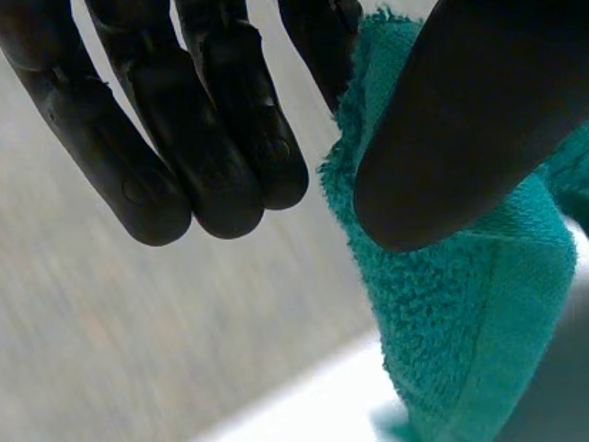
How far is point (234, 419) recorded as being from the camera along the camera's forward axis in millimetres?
547

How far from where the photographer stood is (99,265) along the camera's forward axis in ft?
1.711

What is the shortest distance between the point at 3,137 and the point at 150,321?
0.214 metres

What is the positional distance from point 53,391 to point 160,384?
9.7 centimetres

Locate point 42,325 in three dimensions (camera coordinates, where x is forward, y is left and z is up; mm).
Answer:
(510, 233, -97)

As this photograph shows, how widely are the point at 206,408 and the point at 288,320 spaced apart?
0.119 metres

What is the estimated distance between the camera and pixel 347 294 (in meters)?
0.575

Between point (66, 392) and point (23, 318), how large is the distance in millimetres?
80

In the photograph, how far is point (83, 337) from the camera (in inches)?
20.38

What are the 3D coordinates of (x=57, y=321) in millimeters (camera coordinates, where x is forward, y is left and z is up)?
(513, 220, -93)

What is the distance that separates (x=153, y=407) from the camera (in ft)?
1.740

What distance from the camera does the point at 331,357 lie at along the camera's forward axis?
571 mm

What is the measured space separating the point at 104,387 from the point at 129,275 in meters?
0.108

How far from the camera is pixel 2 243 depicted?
1.652 ft

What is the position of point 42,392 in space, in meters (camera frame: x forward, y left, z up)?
(0.509, 0.234, -0.160)

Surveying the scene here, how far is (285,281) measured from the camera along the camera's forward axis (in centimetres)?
56.2

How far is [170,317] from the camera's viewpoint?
0.535 metres

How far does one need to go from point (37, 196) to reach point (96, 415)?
0.697 feet
